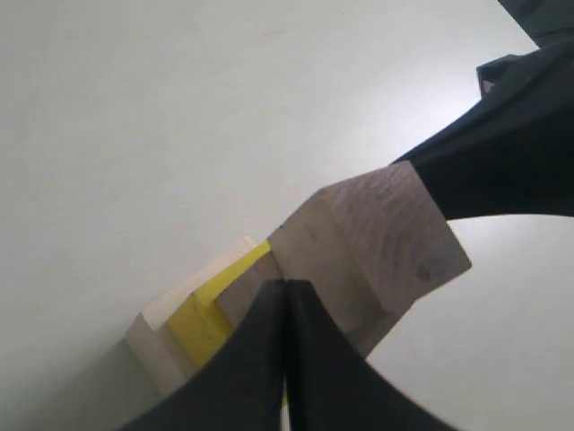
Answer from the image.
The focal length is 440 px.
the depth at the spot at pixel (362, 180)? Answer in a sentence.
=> The depth is 5.0 inches.
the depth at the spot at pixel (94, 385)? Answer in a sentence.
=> The depth is 10.9 inches.
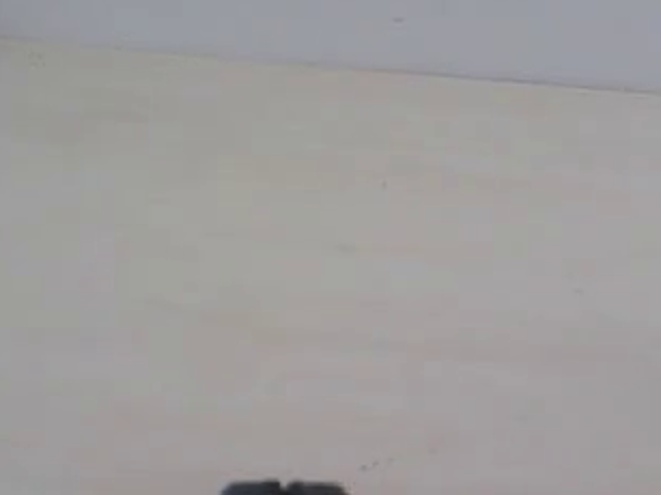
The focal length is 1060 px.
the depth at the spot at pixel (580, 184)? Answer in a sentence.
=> The depth is 22.2 inches.
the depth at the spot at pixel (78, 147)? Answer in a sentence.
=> The depth is 22.2 inches.
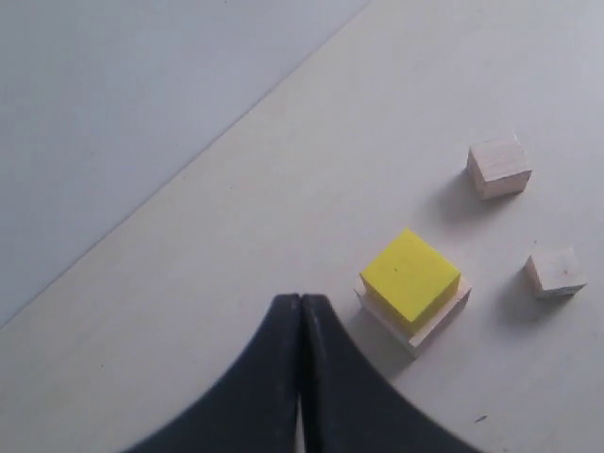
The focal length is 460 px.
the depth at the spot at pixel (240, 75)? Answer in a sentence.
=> The depth is 25.0 inches.
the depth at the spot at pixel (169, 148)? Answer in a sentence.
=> The depth is 24.8 inches.
